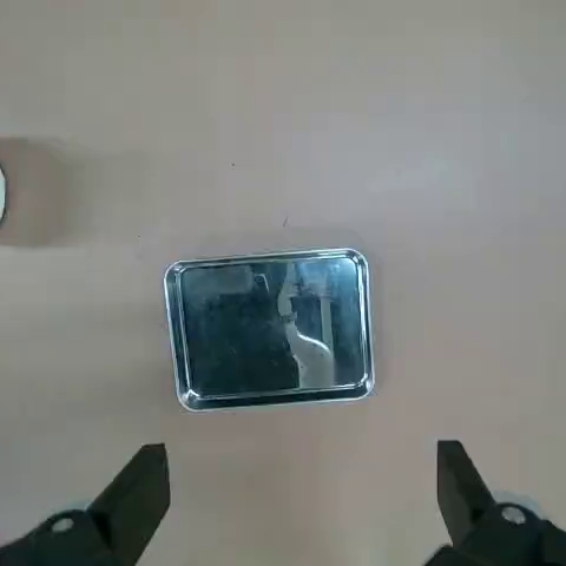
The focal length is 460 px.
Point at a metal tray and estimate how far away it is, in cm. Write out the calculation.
Pixel: (270, 327)
Edges: (170, 336), (371, 322)
Size in pixels = √((371 − 170)² + (336 − 322)²) = 201 px
Actual size ≈ 27.0 cm
Depth = focal length × actual size / size in pixels = 460 × 27.0 / 201 = 61.8 cm
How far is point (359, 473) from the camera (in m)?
0.647
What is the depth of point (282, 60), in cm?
57.8
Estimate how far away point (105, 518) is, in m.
0.106
